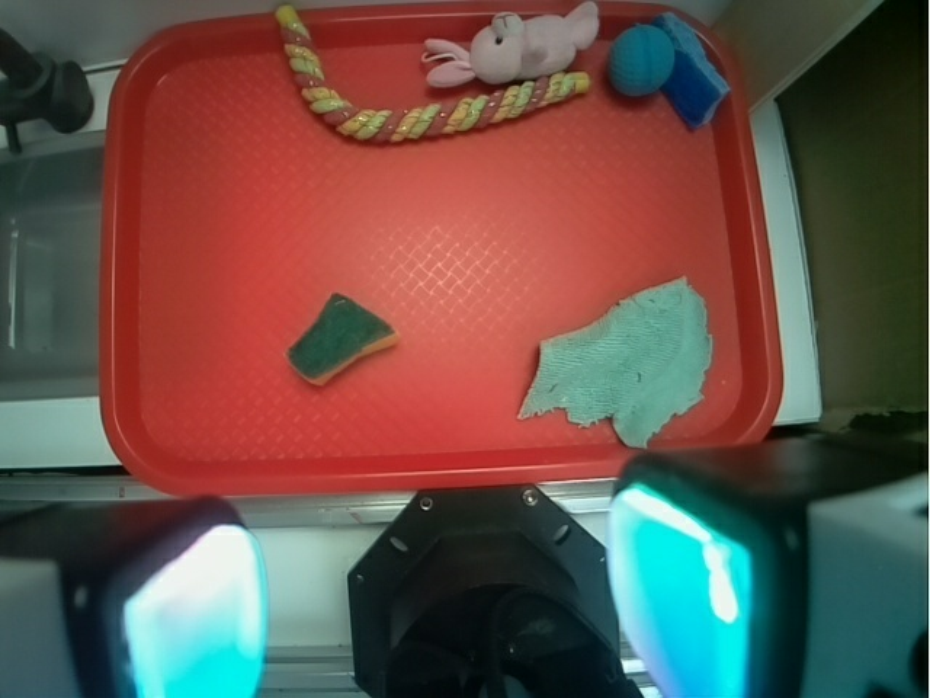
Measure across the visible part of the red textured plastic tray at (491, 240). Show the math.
Real size: about 41.3 cm
Edge pixels: (103, 258), (764, 238)
Size in the image = sqrt((764 - 103)^2 + (258 - 238)^2) = 661 px
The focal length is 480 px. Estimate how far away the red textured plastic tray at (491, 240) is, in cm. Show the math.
Distance from the camera = focal length * real size / size in the image = 480 * 41.3 / 661 = 30.0 cm
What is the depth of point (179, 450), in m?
0.28
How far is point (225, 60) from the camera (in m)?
0.31
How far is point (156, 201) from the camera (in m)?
0.30
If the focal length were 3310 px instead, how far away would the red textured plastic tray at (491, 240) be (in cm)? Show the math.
Distance from the camera = focal length * real size / size in the image = 3310 * 41.3 / 661 = 206.8 cm
